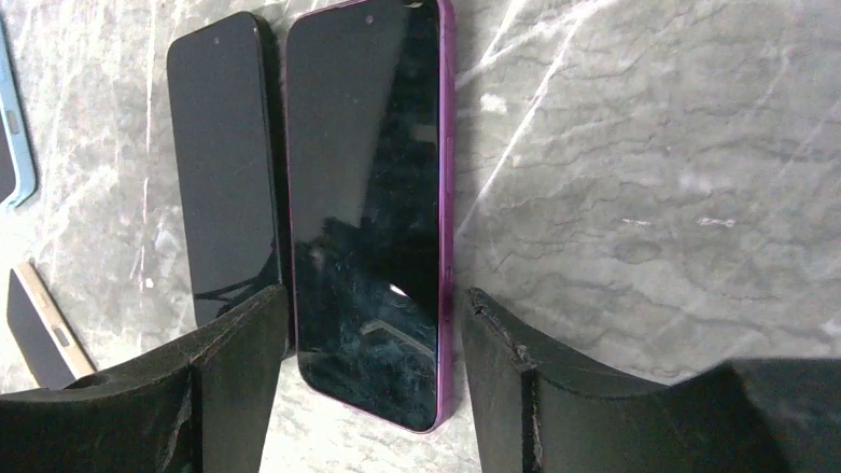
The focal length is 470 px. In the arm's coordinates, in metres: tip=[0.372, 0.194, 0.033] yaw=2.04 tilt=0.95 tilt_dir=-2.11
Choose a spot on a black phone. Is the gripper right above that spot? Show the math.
Black phone: at (221, 63)
Where the gripper would land: (395, 290)
Gap right in the image ≈ -0.089 m
Gap up in the image ≈ 0.087 m
Image right, in the arm's axes = (cos(yaw), sin(yaw)) = (cos(2.04), sin(2.04)) = (-0.452, 0.892)
Image up, in the arm's axes = (-sin(yaw), cos(yaw)) = (-0.892, -0.452)
Move = gap right × image right + gap up × image up = -0.089 × (-0.452, 0.892) + 0.087 × (-0.892, -0.452) = (-0.037, -0.119) m
Goal = tip + move = (0.372, 0.194) + (-0.037, -0.119) = (0.335, 0.075) m
Distance to move = √((-0.037)² + (-0.119)²) = 0.125 m
Lined up (within 0.02 m)? 0.125 ≥ 0.02, so no
